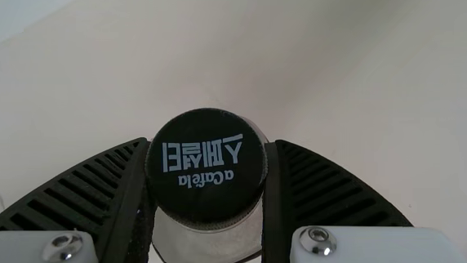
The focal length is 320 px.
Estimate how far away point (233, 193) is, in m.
0.099
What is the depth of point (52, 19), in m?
0.400
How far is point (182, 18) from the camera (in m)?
0.393
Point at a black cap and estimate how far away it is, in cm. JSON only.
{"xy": [206, 160], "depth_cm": 10.4}
